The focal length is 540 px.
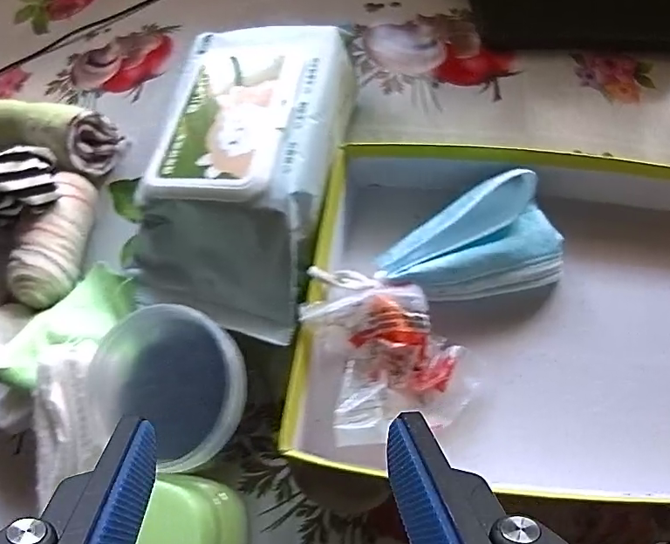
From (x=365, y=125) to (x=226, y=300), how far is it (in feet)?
0.445

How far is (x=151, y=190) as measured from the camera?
0.236 m

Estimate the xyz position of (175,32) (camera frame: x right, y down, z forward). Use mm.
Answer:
(-121, -191, 380)

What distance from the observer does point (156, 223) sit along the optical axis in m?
0.243

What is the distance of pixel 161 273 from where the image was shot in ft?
0.838

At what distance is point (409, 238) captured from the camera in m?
0.255

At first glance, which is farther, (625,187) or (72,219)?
(72,219)

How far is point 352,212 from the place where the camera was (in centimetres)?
28.1

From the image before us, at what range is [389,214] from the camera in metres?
0.278

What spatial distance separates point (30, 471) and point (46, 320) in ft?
0.307

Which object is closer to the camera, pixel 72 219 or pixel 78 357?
pixel 78 357

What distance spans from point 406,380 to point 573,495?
0.085 m

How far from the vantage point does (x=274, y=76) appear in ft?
0.819

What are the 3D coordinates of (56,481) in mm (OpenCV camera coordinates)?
(-132, 102, 219)

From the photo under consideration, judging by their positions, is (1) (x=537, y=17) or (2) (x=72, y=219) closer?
(2) (x=72, y=219)

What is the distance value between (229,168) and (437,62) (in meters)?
0.169

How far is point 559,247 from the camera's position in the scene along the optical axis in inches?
9.31

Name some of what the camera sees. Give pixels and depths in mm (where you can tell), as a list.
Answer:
- round lidded tub [169, 376]: 209 mm
- green case [187, 537]: 176 mm
- folded blue face mask [479, 241]: 235 mm
- clear snack packet [387, 363]
